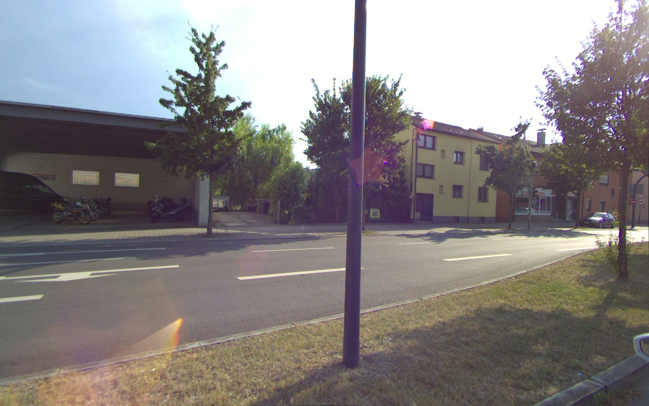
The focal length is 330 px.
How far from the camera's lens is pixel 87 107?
14645 mm

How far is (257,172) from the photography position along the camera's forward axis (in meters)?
28.2

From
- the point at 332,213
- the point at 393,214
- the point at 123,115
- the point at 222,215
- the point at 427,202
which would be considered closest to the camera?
the point at 123,115

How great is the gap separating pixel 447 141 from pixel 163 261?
24.7 m

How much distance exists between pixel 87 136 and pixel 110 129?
13.9ft

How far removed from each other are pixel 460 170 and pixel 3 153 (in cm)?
3891

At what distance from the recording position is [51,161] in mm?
29691

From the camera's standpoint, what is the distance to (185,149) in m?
13.5

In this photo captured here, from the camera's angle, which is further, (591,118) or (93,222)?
(93,222)

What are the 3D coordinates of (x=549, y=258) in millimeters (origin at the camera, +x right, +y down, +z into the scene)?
(5894, 1351, 8821)

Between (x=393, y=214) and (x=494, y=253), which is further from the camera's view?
(x=393, y=214)

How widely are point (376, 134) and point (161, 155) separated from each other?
10.4m

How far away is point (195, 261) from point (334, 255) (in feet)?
11.9

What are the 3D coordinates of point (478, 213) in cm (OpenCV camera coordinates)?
(1368, 75, 3013)

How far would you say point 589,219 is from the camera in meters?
31.5

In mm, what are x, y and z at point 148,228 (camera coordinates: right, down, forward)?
(-8008, 1007, 14934)

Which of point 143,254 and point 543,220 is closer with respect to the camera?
point 143,254

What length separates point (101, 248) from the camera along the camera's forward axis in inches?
384

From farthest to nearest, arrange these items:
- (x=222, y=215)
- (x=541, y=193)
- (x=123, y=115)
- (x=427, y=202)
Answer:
1. (x=541, y=193)
2. (x=427, y=202)
3. (x=222, y=215)
4. (x=123, y=115)

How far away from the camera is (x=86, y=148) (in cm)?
2776

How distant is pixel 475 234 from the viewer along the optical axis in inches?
675

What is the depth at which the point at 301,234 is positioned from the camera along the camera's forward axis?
49.7 ft

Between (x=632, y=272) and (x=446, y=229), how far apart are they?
13.5m
